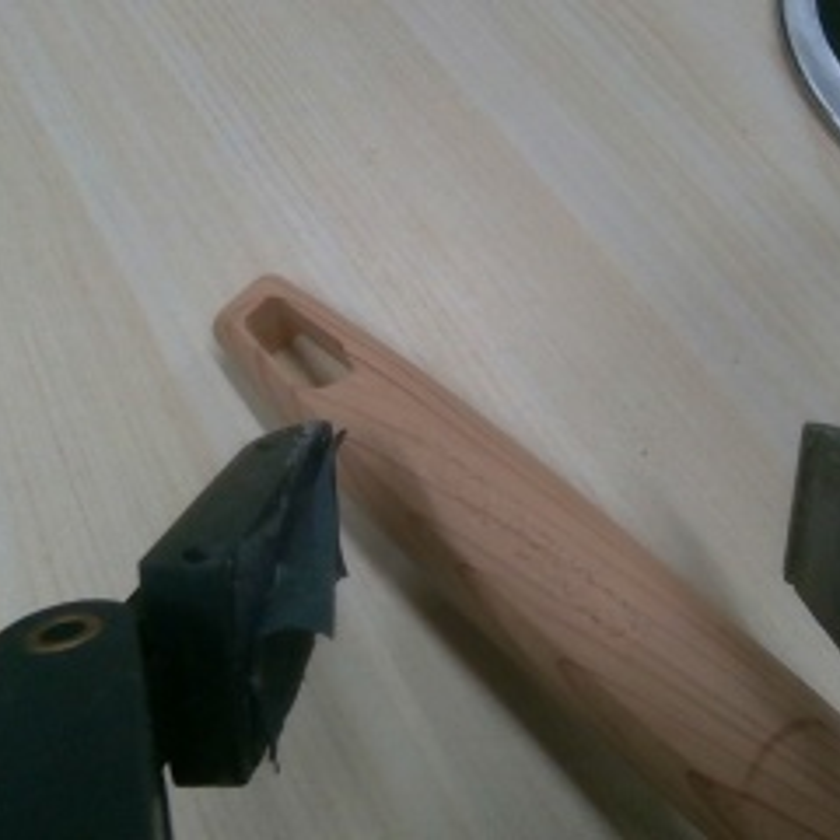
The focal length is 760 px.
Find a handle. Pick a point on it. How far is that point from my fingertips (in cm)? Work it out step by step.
Where the fingertips would meet: at (556, 464), depth ≈ 11.2 cm
Handle: at (747, 750), depth ≈ 9.0 cm
Ahead = object depth − fingertip depth = 9.0 − 11.2 = -2.2 cm
Right of the fingertips ≈ 2.1 cm
Down from the fingertips ≈ 3.3 cm
Straight-line distance = √(ahead² + right² + down²) = √((-2.2)² + 2.1² + 3.3²) = 4.5 cm
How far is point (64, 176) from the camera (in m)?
0.153
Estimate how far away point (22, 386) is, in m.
0.133
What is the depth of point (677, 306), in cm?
14.5
